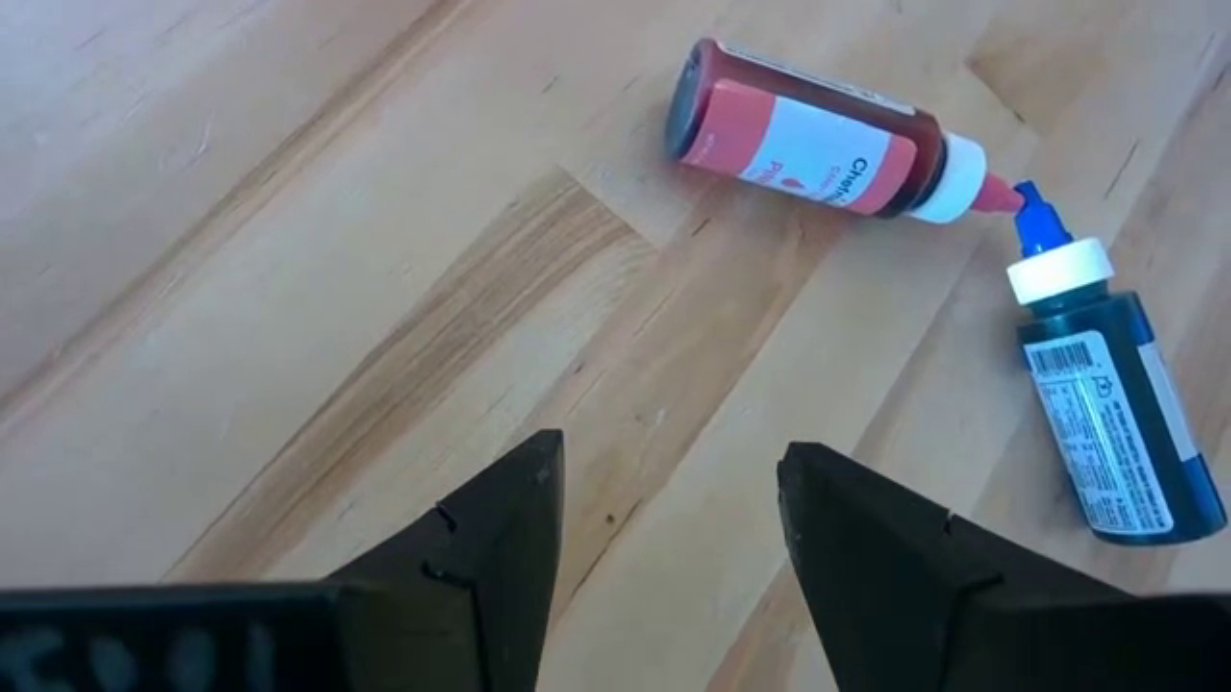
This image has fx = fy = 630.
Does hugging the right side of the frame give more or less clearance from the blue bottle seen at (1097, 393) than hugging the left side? less
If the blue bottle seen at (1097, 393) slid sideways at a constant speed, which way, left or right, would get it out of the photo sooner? right
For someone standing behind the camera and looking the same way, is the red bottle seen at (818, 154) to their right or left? right
